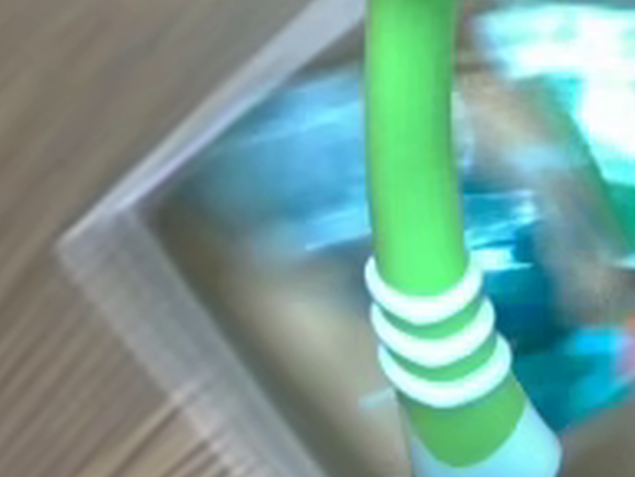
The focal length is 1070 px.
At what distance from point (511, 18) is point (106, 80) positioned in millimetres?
142

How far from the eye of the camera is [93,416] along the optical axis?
0.364m

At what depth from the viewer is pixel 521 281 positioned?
1.043 feet

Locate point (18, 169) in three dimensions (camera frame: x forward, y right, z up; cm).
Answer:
(38.2, -10.1, 2.4)

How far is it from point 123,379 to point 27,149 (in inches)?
3.42

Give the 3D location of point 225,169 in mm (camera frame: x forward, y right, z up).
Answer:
(279, -23, 18)

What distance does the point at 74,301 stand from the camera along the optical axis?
0.371 meters

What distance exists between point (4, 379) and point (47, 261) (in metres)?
0.041

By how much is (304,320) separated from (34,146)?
0.114m

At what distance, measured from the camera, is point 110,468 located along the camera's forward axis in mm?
360

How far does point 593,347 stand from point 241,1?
0.167m

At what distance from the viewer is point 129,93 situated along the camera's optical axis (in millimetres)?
376

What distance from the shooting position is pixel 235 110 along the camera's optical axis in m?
0.257

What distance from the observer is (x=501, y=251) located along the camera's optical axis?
1.051 ft

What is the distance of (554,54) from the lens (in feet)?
1.064

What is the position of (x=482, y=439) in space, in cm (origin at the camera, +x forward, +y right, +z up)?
(7.9, 1.2, -1.5)

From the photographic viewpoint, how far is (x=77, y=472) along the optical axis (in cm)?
36.2
